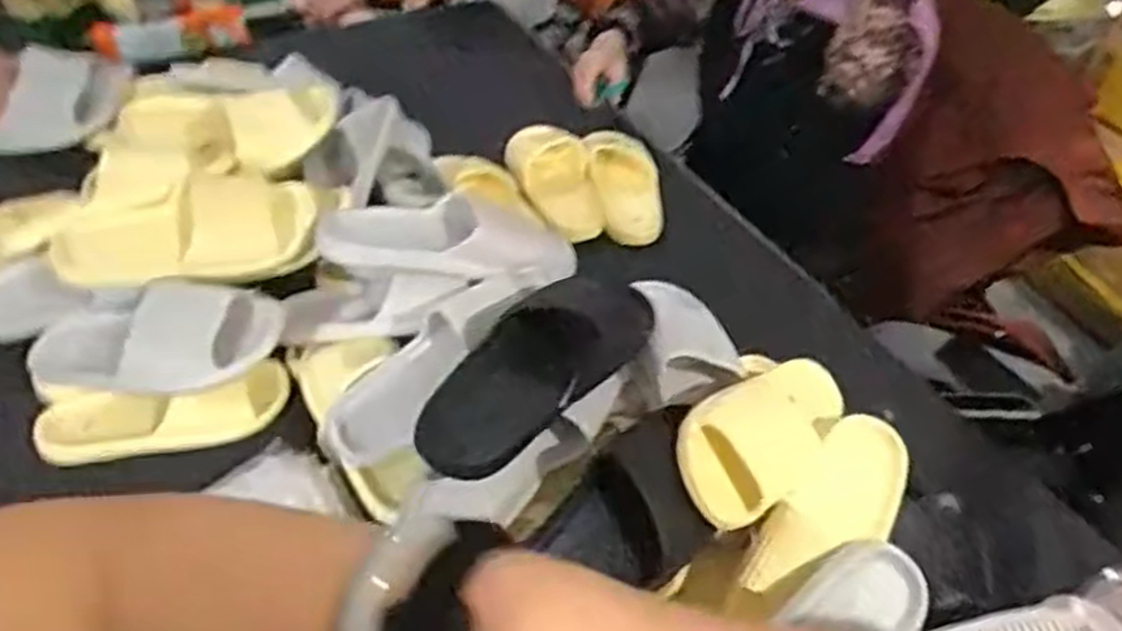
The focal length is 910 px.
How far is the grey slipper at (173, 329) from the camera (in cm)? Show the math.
Edge pixels: (35, 341), (279, 339)
True size across the line of sight ~ 25.1 cm
Apparent size = sqrt((279 - 35)**2 + (341 - 339)**2) = 244 px
Depth = focal length * true size / apparent size = 910 * 25.1 / 244 = 93.6 cm
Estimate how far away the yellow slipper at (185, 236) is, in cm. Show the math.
Edge pixels: (50, 238), (314, 230)
True size across the line of sight ~ 28.8 cm
Apparent size = sqrt((314 - 50)**2 + (238 - 230)**2) = 264 px
Depth = focal length * true size / apparent size = 910 * 28.8 / 264 = 99.3 cm
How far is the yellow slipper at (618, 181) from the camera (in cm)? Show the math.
Edge pixels: (612, 130), (644, 246)
True size across the line of sight ~ 17.5 cm
Apparent size = sqrt((644 - 612)**2 + (246 - 130)**2) = 120 px
Depth = focal length * true size / apparent size = 910 * 17.5 / 120 = 132.7 cm
